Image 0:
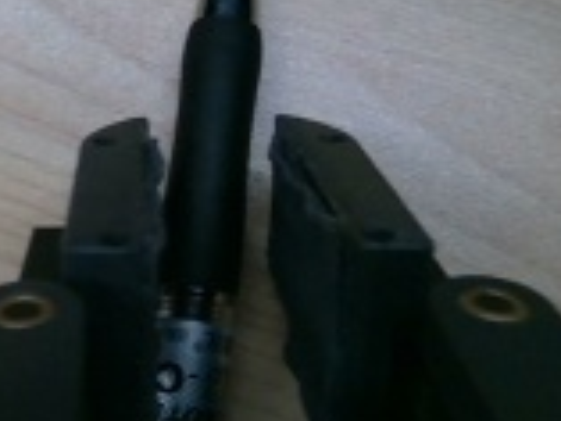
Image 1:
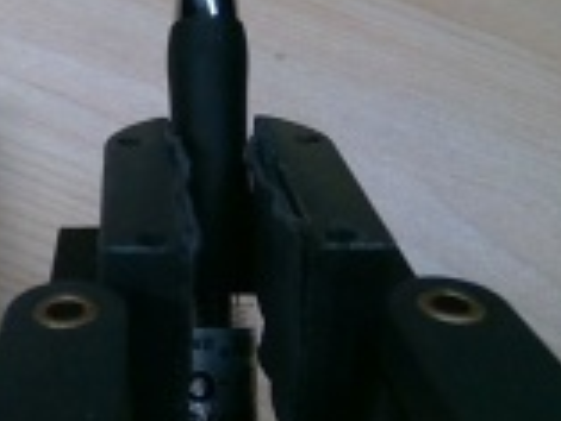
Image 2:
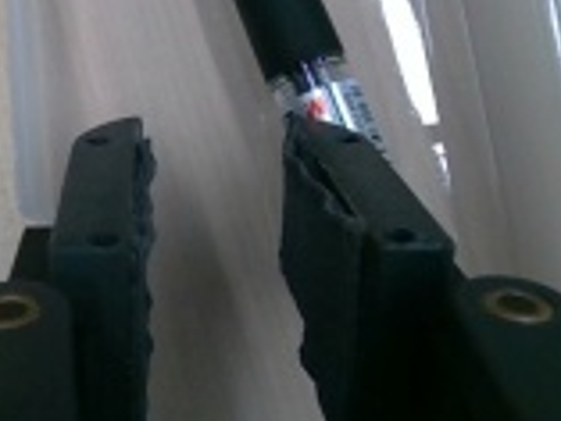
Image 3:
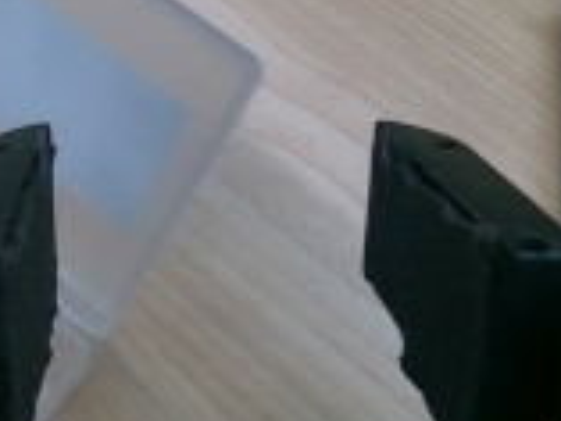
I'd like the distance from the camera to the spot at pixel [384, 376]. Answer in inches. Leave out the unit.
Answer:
7
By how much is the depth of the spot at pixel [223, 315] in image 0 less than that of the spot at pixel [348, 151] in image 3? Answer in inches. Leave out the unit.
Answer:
5
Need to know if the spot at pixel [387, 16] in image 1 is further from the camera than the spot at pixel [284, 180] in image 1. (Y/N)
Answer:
Y
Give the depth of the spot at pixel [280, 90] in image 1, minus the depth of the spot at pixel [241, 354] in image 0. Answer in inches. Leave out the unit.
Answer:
4
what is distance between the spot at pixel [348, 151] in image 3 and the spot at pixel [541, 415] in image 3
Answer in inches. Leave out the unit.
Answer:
5
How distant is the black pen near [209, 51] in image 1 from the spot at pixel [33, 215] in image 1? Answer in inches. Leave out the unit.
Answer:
4
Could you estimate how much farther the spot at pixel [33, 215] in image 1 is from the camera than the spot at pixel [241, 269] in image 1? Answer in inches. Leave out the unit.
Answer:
3
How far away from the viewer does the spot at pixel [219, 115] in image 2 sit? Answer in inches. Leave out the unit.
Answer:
5
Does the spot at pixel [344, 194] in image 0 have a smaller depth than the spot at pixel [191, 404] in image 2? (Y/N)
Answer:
Y
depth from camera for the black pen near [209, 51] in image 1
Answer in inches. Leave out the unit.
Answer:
4
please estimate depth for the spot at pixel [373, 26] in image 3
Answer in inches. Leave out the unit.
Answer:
9
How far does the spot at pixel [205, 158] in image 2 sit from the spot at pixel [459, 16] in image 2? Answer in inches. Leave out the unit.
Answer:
2
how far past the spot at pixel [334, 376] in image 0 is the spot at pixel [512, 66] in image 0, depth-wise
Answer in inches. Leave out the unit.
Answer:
2
